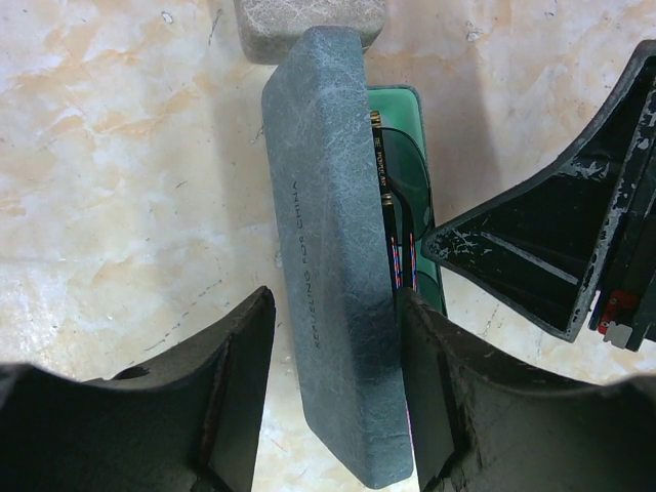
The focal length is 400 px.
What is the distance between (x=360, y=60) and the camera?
132 mm

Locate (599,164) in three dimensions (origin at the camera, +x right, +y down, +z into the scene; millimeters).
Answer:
(86, -27, 128)

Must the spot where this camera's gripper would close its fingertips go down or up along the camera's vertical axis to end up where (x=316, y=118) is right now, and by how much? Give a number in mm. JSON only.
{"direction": "up", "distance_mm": 62}

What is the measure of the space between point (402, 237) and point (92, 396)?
0.16 metres

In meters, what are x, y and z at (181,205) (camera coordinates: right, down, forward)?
(-0.074, -0.020, 0.195)

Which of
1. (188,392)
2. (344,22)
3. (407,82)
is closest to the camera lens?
(188,392)

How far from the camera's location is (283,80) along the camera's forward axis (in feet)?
0.51

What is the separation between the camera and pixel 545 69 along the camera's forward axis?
24.5 cm

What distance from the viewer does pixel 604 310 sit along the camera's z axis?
0.14m

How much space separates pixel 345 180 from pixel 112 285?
0.423ft

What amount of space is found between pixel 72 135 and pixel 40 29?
0.05m

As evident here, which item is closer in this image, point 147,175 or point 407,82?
point 147,175

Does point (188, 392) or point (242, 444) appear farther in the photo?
point (242, 444)

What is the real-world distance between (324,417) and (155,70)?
6.99 inches

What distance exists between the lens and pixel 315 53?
12.9 centimetres

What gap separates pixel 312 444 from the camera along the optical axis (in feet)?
0.70

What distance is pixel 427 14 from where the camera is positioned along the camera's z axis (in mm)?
225

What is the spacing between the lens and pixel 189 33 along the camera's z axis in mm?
194

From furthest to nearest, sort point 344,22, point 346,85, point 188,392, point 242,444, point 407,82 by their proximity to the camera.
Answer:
1. point 407,82
2. point 344,22
3. point 346,85
4. point 242,444
5. point 188,392

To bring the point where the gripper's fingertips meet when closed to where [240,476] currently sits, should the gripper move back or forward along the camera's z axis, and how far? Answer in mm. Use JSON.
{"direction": "back", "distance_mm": 49}

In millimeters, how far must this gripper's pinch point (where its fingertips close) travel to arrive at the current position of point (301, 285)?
24

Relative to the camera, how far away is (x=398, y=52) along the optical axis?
221 mm

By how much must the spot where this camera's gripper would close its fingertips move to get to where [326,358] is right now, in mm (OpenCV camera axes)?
(-4, 24, 4)

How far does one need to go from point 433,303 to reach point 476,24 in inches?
6.52

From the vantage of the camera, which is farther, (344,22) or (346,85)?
(344,22)

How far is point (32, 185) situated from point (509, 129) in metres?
0.25

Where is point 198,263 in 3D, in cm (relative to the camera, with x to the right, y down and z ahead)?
(-6.7, 0.9, 19.7)
